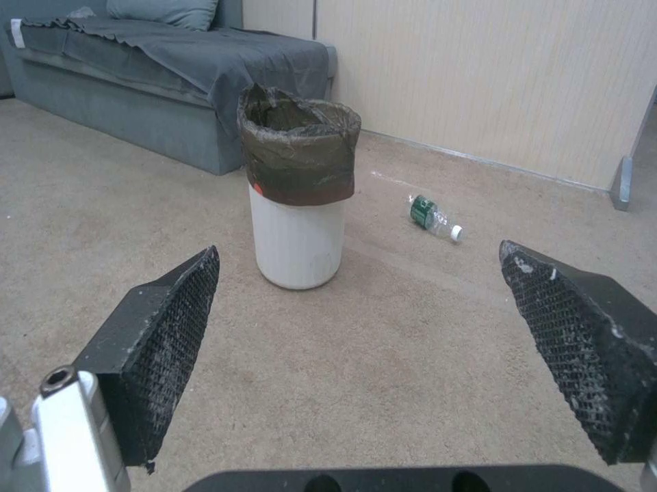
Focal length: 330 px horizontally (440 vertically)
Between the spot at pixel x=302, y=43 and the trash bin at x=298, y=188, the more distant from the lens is the spot at pixel x=302, y=43.
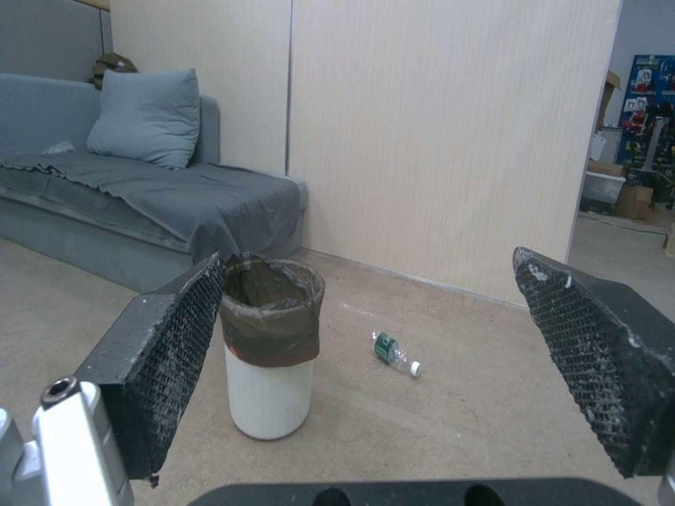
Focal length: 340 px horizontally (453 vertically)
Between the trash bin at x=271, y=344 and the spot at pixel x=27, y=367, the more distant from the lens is the spot at pixel x=27, y=367.
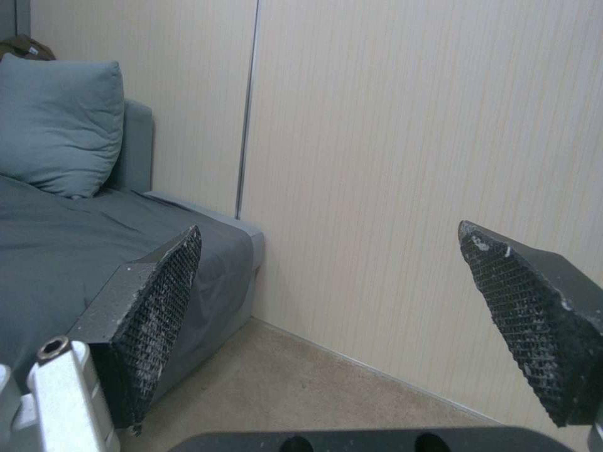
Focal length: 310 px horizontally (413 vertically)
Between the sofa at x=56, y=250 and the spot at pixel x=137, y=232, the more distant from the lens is the spot at pixel x=137, y=232.
